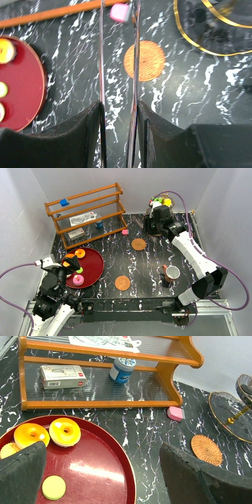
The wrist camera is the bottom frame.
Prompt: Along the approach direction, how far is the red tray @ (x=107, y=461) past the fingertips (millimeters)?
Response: approx. 136mm

